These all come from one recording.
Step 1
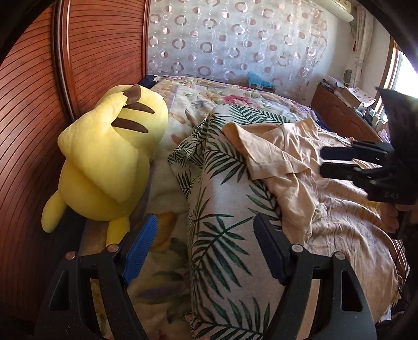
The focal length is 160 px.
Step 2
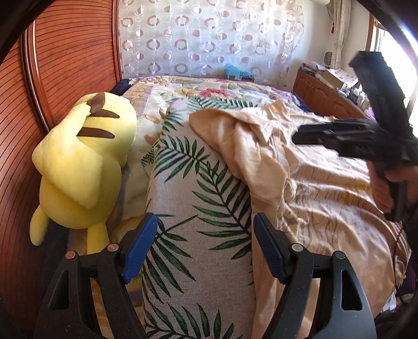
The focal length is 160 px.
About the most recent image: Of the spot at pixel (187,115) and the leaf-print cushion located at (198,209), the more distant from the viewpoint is the spot at pixel (187,115).
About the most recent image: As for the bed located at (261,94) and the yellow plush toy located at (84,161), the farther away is the bed.
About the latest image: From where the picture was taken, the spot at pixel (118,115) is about 35.0 centimeters away.
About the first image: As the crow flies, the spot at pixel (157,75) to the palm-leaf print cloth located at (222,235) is 123.1 centimeters.
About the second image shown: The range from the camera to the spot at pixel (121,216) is 36.4 centimeters.
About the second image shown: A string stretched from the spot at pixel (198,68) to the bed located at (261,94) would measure 98.1 centimeters.
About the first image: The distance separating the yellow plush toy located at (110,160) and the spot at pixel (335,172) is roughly 33.0 centimeters.
